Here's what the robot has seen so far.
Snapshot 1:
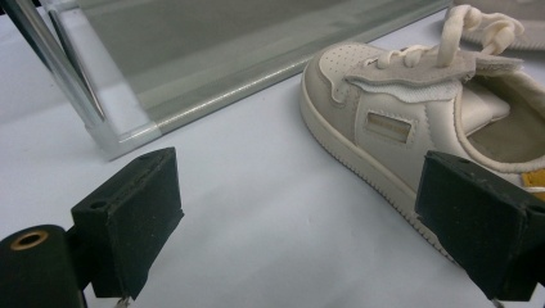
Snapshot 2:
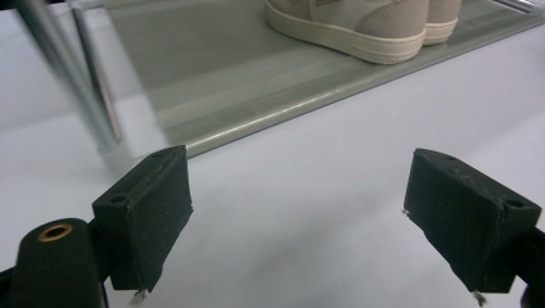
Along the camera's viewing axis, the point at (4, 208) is 0.144 meters out.
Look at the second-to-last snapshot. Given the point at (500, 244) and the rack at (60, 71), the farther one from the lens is the rack at (60, 71).
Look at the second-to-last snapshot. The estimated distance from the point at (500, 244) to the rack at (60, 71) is 0.174 meters.
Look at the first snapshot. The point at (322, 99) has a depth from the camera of 0.163 meters.
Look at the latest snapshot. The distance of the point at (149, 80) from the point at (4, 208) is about 0.123 meters.
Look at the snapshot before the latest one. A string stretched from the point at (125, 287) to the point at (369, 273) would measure 0.100 meters.
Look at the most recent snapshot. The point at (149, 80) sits 0.219 meters from the camera.
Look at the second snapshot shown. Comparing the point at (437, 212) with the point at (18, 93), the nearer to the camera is the point at (437, 212).
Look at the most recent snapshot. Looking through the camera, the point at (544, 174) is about 0.170 meters away.
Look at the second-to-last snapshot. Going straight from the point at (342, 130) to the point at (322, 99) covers 0.024 meters.
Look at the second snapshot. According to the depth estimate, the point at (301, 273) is 0.126 meters from the camera.
